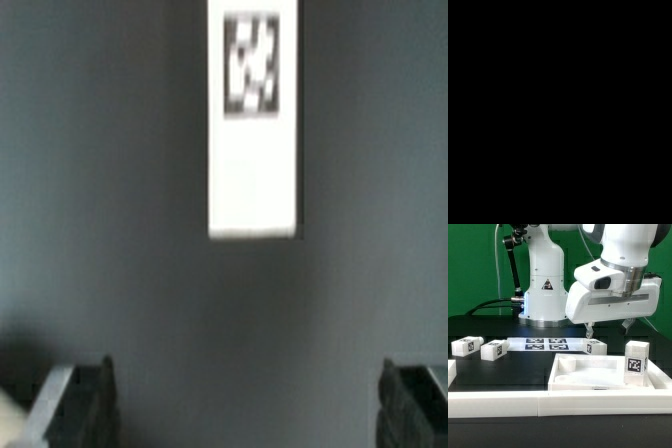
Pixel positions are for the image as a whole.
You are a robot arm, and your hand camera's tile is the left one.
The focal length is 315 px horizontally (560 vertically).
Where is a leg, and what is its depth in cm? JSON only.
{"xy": [255, 170], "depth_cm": 10.9}
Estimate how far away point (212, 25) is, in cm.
10.8
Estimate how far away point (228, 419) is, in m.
0.140
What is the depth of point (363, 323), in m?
0.142
